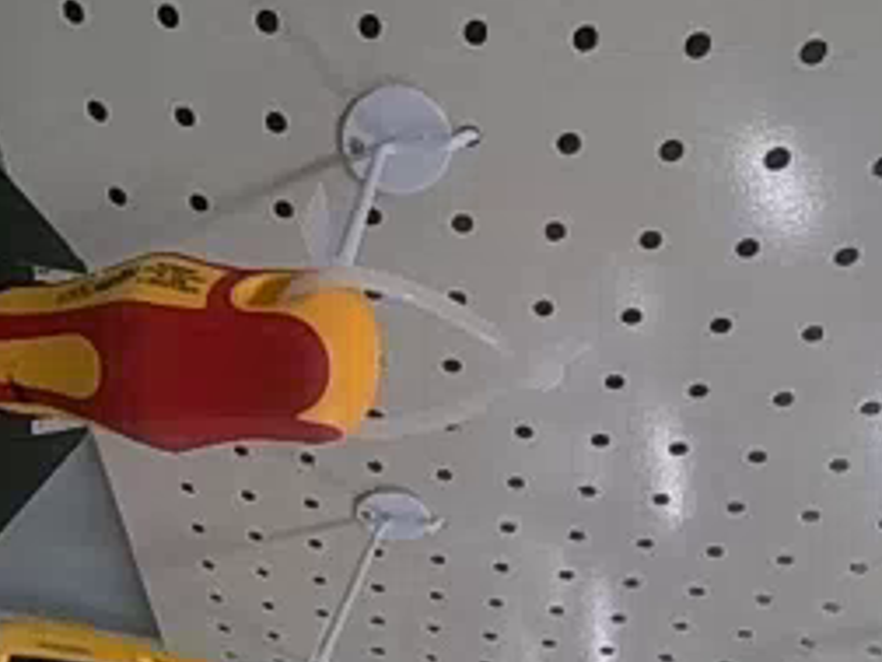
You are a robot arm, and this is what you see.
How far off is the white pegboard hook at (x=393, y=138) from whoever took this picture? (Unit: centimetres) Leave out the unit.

22.3

